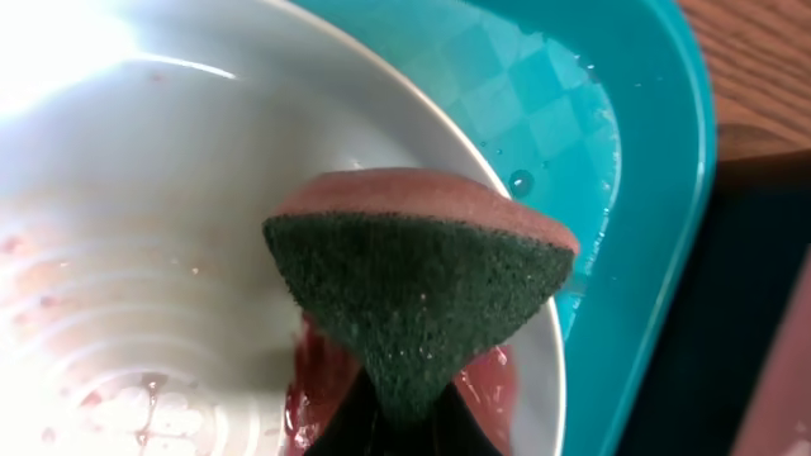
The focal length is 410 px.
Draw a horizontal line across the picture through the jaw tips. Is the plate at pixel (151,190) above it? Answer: Yes.
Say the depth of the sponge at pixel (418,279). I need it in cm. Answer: Depth: 6.5 cm.
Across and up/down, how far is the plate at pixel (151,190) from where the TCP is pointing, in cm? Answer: About 5.1 cm left and 4.3 cm up.
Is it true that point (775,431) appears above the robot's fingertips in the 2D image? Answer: No.
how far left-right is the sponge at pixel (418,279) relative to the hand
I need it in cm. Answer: Close to 0.3 cm right.
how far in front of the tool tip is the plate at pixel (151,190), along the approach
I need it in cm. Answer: I'd say 0.6 cm.
